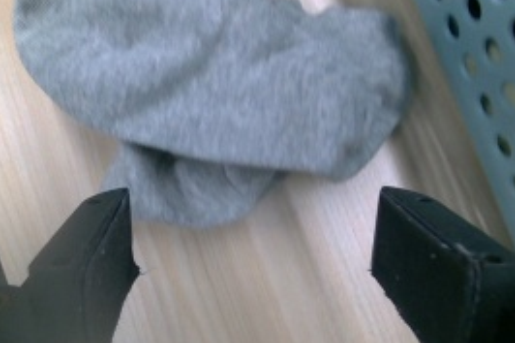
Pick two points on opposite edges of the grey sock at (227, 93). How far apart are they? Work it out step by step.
Real span ~ 12.3 cm
Endpoints: (47, 93), (405, 93)
Span in the image = 405 - 47 = 358 px
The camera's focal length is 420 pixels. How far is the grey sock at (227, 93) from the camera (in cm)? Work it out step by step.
Depth = focal length * real span / span in the image = 420 * 12.3 / 358 = 14.4 cm
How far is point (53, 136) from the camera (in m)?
0.186
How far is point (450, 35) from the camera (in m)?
0.151
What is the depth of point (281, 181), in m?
0.174
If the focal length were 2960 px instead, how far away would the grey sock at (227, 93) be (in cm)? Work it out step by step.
Depth = focal length * real span / span in the image = 2960 * 12.3 / 358 = 101.7 cm
